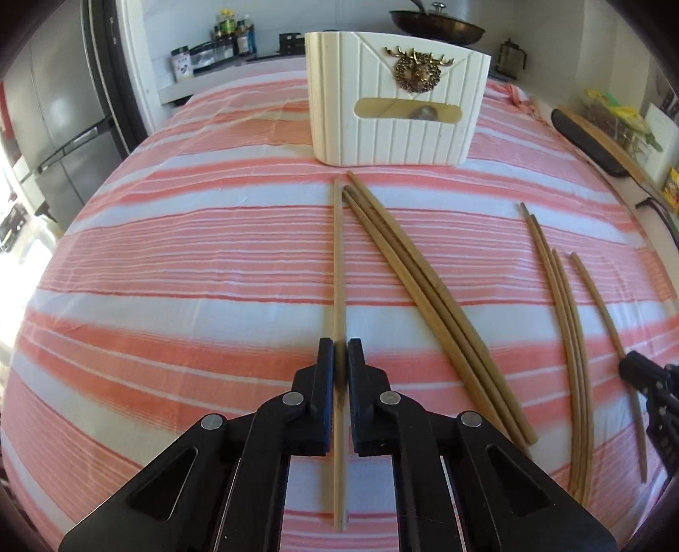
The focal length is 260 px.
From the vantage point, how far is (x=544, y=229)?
178 mm

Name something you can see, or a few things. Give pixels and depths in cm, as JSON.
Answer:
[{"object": "gold deer emblem", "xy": [418, 70], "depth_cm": 14.4}, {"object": "ribbed holder", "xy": [395, 128], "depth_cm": 19.0}, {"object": "coral-and-white striped cloth", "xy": [191, 263], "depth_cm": 15.8}]

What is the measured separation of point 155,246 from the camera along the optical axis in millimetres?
169

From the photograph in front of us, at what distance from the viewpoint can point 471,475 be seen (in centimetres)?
4.6

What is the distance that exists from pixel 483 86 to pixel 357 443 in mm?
266

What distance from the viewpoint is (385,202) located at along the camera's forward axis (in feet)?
0.617

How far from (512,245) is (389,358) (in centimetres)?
13.2

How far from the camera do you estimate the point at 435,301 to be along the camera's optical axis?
13.6 cm

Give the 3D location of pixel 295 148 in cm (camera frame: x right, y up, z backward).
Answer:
(-4.3, 13.4, -24.1)

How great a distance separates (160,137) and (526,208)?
0.530m

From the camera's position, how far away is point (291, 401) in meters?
0.076

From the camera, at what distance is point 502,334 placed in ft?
0.412

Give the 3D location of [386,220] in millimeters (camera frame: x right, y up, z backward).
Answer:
(33, 41, -172)

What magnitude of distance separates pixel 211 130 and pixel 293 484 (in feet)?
1.304

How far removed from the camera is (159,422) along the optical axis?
0.322ft

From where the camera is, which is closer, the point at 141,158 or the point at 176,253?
the point at 176,253

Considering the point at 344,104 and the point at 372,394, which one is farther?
the point at 344,104
